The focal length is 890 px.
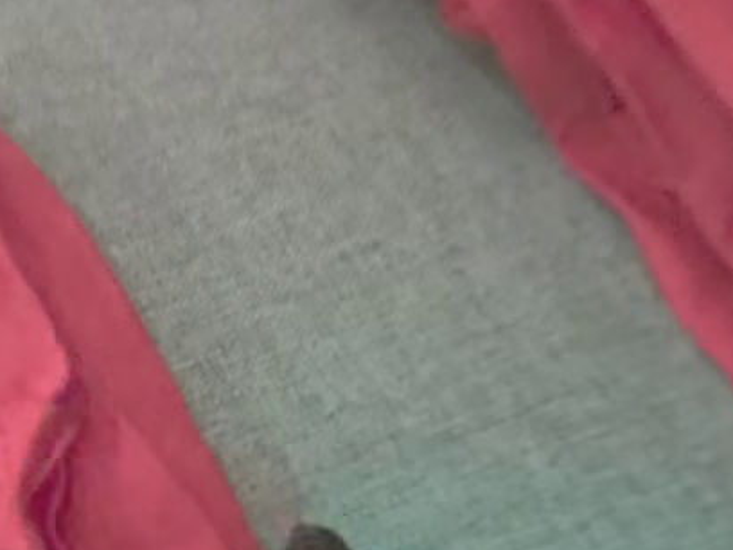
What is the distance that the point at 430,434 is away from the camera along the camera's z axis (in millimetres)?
108

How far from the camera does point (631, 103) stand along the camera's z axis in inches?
4.45

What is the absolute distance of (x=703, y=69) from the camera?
102 millimetres

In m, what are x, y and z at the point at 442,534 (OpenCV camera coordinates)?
(0.009, 0.028, 0.101)

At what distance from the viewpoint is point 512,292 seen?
12.0cm

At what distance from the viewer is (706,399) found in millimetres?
112

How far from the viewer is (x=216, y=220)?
127 millimetres

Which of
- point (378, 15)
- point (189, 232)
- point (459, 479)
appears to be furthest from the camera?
point (378, 15)

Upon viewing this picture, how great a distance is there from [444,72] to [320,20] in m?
0.022

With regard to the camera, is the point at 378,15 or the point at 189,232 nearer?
the point at 189,232

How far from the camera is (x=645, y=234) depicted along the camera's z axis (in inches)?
4.80

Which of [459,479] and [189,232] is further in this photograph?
[189,232]

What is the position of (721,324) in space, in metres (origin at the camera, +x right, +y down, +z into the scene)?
(0.039, 0.007, 0.116)

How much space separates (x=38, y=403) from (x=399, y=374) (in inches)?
1.72

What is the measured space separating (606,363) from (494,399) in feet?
0.044

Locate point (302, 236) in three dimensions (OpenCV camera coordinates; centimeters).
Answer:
(-0.9, -0.5, 12.6)

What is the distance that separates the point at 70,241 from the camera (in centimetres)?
11.6

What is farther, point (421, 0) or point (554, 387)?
point (421, 0)

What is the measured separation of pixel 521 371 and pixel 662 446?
1.7cm

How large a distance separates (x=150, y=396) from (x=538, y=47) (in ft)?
0.202

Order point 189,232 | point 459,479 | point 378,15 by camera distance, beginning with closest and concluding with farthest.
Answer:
point 459,479 → point 189,232 → point 378,15

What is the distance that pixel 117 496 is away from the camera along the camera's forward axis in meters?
0.095
